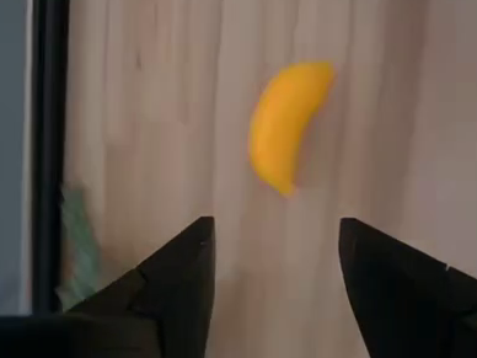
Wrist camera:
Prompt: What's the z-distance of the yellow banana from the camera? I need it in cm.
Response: approximately 26.0 cm

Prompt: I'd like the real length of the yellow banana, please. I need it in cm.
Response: approximately 8.4 cm

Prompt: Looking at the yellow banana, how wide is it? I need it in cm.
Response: approximately 3.6 cm

